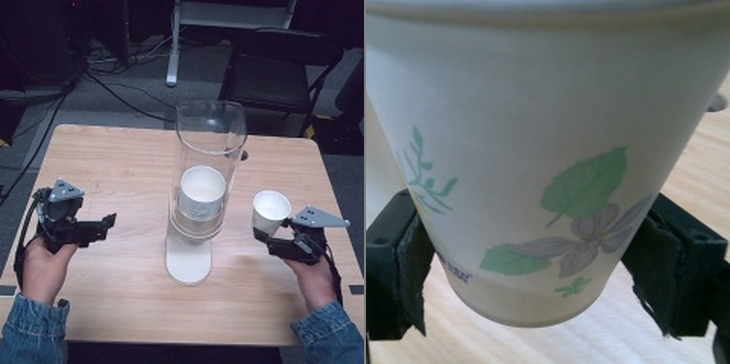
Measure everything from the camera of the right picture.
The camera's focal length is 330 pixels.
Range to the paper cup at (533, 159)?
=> Roughly 4.6 cm
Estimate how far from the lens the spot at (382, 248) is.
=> Roughly 6.3 cm
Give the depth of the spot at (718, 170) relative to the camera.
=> Roughly 28.4 cm
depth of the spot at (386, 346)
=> Roughly 16.3 cm
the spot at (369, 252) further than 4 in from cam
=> No
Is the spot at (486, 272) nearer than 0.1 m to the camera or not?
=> Yes
